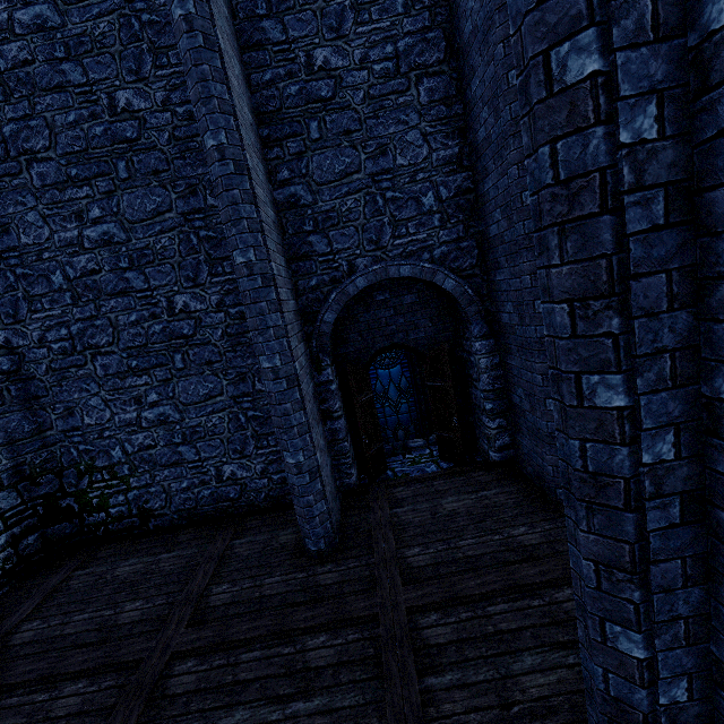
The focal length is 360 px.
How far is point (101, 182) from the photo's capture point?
6.47 m

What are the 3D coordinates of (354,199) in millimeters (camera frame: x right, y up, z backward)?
(-134, 2948, -6574)

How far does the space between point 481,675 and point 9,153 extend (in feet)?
34.2

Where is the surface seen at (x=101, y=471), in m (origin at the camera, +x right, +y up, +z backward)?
(-5.31, -2.22, -7.37)

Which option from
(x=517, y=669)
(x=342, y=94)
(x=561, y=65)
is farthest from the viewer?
(x=342, y=94)

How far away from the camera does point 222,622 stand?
4.84 m

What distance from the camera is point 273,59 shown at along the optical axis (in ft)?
20.3

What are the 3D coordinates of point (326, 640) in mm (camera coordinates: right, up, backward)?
(-425, -3322, -4312)

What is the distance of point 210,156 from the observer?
4.79m

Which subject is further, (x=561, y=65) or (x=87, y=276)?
(x=87, y=276)

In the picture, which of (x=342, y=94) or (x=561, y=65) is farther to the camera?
(x=342, y=94)

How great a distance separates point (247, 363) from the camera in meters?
7.05

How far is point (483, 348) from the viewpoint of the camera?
684 cm

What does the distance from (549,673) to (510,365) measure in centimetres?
431

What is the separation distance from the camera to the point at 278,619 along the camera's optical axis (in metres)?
4.71

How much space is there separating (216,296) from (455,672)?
654cm

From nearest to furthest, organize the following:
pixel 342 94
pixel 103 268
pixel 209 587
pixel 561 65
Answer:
pixel 561 65 < pixel 209 587 < pixel 342 94 < pixel 103 268

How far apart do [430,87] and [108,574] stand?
405 inches

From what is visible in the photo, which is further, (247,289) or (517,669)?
(247,289)

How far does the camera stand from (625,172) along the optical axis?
5.18ft

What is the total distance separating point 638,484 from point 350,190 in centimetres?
621

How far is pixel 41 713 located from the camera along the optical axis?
4.13 m

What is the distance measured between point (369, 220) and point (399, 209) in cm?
59
